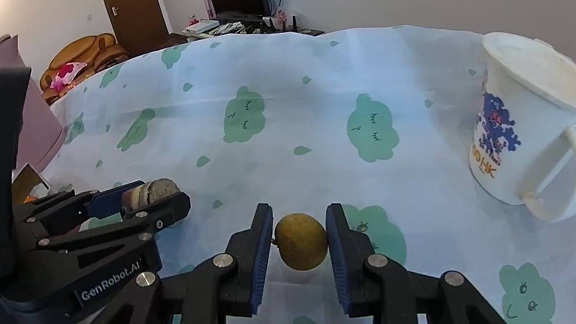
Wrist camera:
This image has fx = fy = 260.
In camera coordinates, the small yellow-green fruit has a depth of 10.5 cm.
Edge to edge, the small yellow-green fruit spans 2.3 cm.
